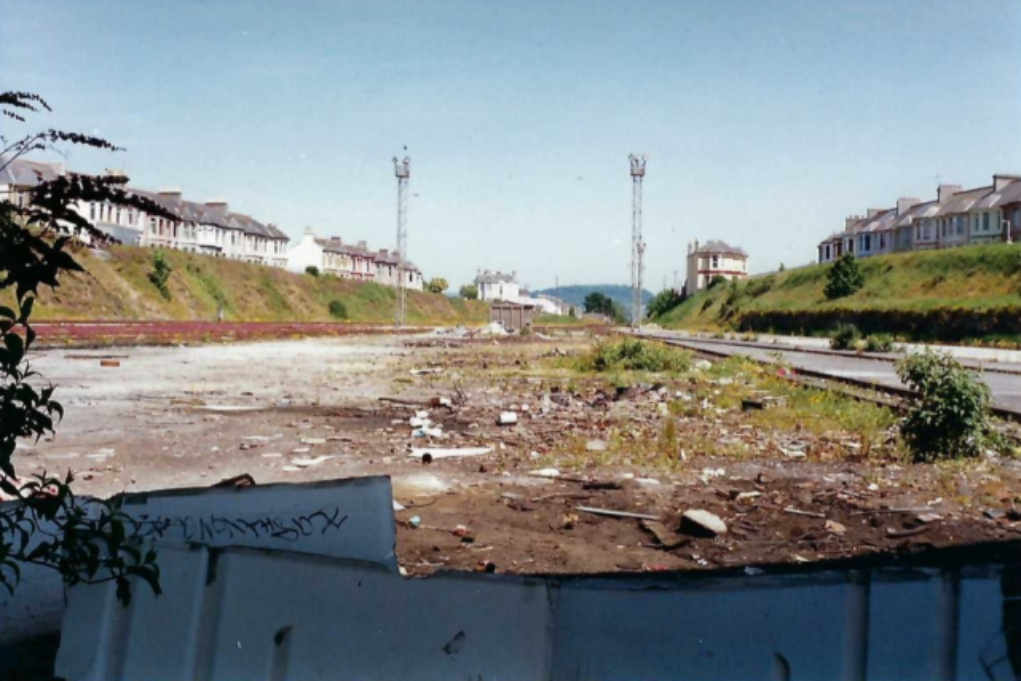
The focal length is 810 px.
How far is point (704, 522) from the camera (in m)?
5.637
